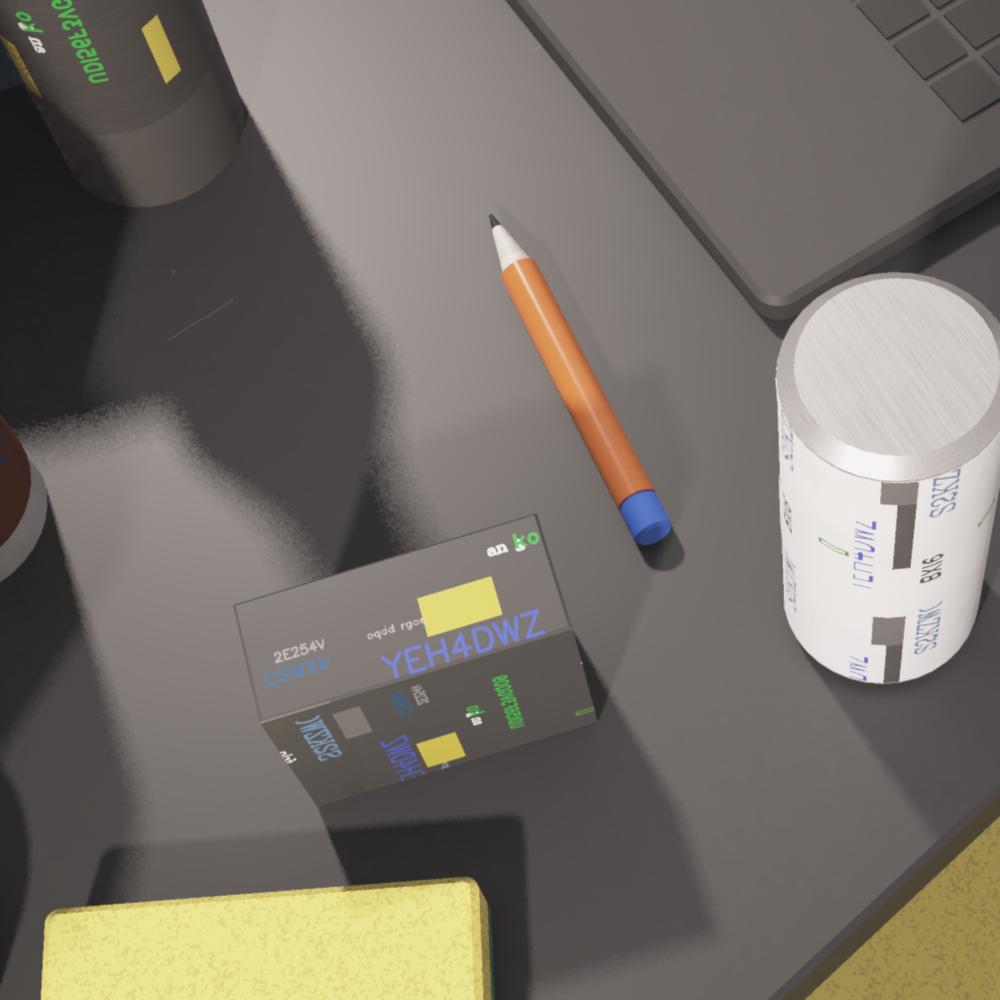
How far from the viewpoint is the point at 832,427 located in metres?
0.47

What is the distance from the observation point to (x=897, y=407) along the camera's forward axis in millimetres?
474

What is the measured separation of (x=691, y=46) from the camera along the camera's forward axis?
672 mm

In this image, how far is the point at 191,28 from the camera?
2.101 ft

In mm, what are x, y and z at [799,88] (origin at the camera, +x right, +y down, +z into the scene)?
(92, -126, 660)

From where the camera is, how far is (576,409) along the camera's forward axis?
0.62 metres

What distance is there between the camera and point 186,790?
0.60 metres

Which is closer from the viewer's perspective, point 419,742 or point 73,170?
point 419,742

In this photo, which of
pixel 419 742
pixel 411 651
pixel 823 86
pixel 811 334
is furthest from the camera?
pixel 823 86

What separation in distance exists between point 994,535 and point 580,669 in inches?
5.13

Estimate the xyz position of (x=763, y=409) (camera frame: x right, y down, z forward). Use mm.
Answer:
(77, -26, 628)

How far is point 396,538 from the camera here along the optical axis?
0.63 meters

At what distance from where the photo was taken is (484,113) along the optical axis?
27.03 inches

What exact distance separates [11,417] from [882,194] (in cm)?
27.2

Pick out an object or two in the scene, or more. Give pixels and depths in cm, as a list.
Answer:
- can (887, 472): 47.1 cm

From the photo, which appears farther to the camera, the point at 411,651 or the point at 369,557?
the point at 369,557

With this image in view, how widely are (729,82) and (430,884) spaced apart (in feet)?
0.88

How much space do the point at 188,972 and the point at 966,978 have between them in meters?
1.02
